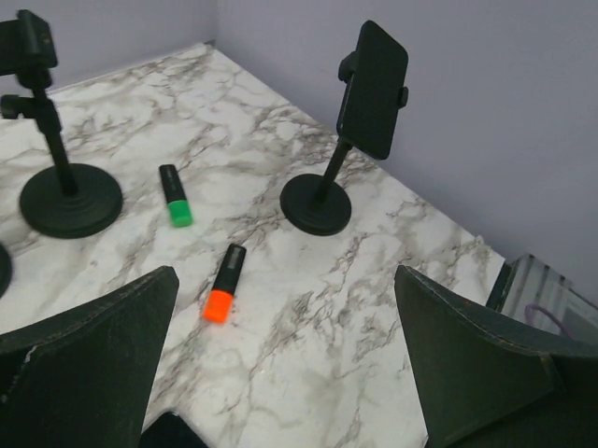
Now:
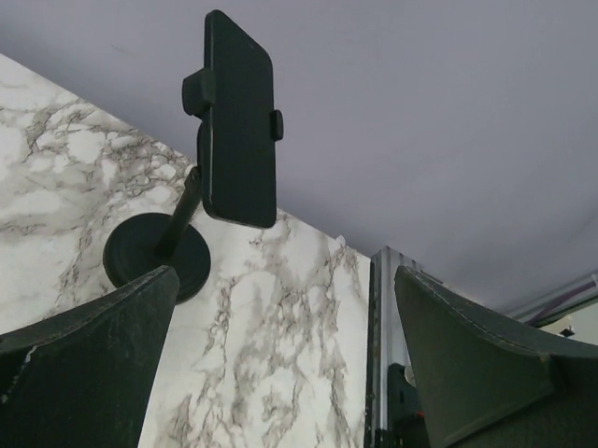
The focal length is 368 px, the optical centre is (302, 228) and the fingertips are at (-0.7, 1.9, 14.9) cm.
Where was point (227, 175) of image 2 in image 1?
[355, 114]
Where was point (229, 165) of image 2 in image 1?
[357, 110]
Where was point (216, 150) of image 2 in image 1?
[350, 99]
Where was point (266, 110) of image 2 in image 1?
[397, 86]
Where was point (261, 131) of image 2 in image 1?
[389, 97]
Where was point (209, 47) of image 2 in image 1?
[360, 40]
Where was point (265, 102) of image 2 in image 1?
[397, 81]
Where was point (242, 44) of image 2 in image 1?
[385, 41]
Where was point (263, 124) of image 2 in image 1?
[392, 94]
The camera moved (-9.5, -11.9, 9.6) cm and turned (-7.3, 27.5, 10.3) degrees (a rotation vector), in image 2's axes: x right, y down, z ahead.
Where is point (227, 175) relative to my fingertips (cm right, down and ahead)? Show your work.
Match in image 1: (355, 114)
Lens distortion: small
Without the rotation = (355, 114) rotated by (7.3, -27.5, -10.3) degrees = (142, 59)
Shift in y = 59 - 175 = -116 px
Pixels from centre = 59 - 228 = -169 px
Depth = (focal length · move down - pixels from centre · move ahead) / shift = (368 · (-11.9) - (-169) · 9.6) / (-116) = (-4379.2 - (-1622.4)) / (-116) = -2756.8 / (-116) = 23.8 cm
Right of the camera = (x - centre x) · depth / focal length = (227 - 302) · 23.8 / 368 = -4.9 cm
Down from the camera = (y - centre y) · depth / focal length = (175 - 228) · 23.8 / 368 = -3.4 cm
Offset = (right, down, depth) - fingertips = (-4.9, -3.4, 23.8) - (-0.7, 1.9, 14.9) = (-4.2, -5.3, 8.9) cm
Would the fingertips close on that exact spot? no
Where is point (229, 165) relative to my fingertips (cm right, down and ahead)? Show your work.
Match in image 1: (357, 110)
Lens distortion: small
Without the rotation = (357, 110) rotated by (7.3, -27.5, -10.3) degrees = (144, 54)
Shift in y = 54 - 165 = -111 px
Pixels from centre = 54 - 228 = -174 px
Depth = (focal length · move down - pixels from centre · move ahead) / shift = (368 · (-11.9) - (-174) · 9.6) / (-111) = (-4379.2 - (-1670.4)) / (-111) = -2708.8 / (-111) = 24.4 cm
Right of the camera = (x - centre x) · depth / focal length = (229 - 302) · 24.4 / 368 = -4.8 cm
Down from the camera = (y - centre y) · depth / focal length = (165 - 228) · 24.4 / 368 = -4.2 cm
Offset = (right, down, depth) - fingertips = (-4.8, -4.2, 24.4) - (-0.7, 1.9, 14.9) = (-4.1, -6.1, 9.5) cm
Would the fingertips close on that exact spot? no
